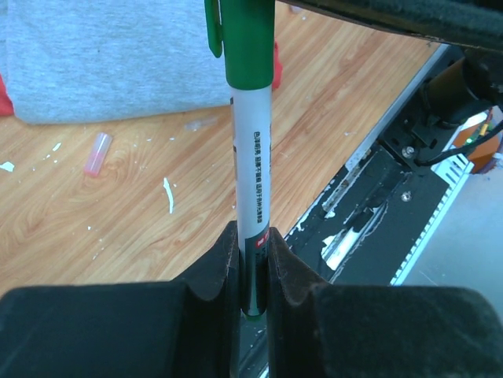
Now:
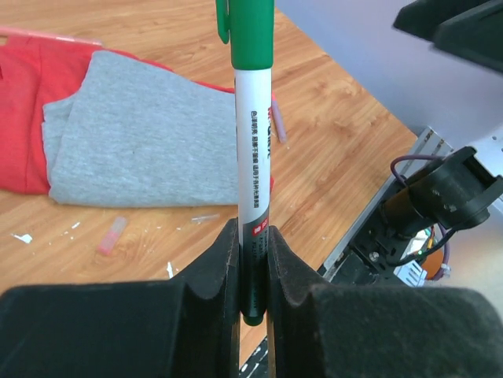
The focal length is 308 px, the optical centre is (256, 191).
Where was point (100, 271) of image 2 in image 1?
[93, 194]
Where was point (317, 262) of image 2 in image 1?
[337, 164]
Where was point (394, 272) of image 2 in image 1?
[432, 168]
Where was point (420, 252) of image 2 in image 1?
[469, 140]
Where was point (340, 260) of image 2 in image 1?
[366, 158]
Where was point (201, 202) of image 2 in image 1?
[192, 106]
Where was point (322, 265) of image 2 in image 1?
[343, 166]
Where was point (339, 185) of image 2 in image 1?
[371, 63]
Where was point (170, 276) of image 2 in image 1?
[168, 192]
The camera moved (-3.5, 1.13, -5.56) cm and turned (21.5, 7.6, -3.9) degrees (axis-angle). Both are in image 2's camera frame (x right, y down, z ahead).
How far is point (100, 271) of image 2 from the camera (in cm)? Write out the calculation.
Same point in image 1: (93, 194)
Lens distortion: small
With the camera's turn undone = (93, 194) rotated by (-21.5, -7.6, 3.9) degrees = (17, 307)
Shift in x = 17 - 100 = -83 px
Pixels from centre = 17 - 256 = -239 px
Depth = (focal length · move right - pixels from centre · move ahead) / shift = (308 · (-3.5) - (-239) · (-5.56)) / (-83) = (-1078 - 1328.84) / (-83) = -2406.84 / (-83) = 29.0 cm
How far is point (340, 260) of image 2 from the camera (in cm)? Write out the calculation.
Same point in image 1: (366, 158)
Lens distortion: small
With the camera's turn undone = (366, 158) rotated by (-21.5, -7.6, 3.9) degrees = (322, 281)
Shift in y = 281 - 260 = 21 px
Pixels from centre = 281 - 191 = 90 px
Depth = (focal length · move down - pixels from centre · move ahead) / shift = (308 · 1.13 - 90 · (-5.56)) / 21 = (348.04 - (-500.4)) / 21 = 848.44 / 21 = 40.4 cm
